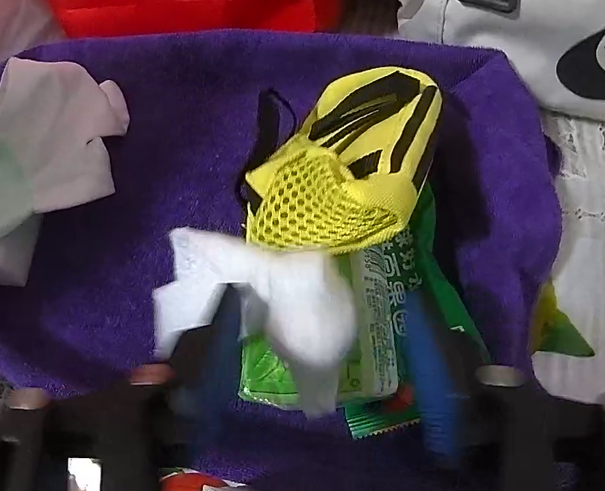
<question>whether the point at [519, 181] is farther from the viewer than the point at [366, 3]
True or false?</question>
<answer>False</answer>
<question>Would you say the point at [590, 39] is behind the point at [9, 166], depth-wise, from the camera's view? True or false?</question>
<answer>False</answer>
<question>Tell me how far into the scene the point at [247, 104] sits, measured from the camera. Tell me briefly.</question>
<answer>23.0 cm, roughly.</answer>
<question>Nearer to camera: the point at [512, 381], or the point at [268, 413]? Tell me briefly.</question>
<answer>The point at [512, 381], I think.</answer>
<question>How much is the distance from the point at [247, 104] to the point at [9, 166]? Tell me briefly.</question>
<answer>14.2 cm</answer>
<question>Measure how far the point at [512, 381] and the point at [366, 3] are from each other. Tell me briefly.</question>
<answer>It comes to 27.3 cm.</answer>
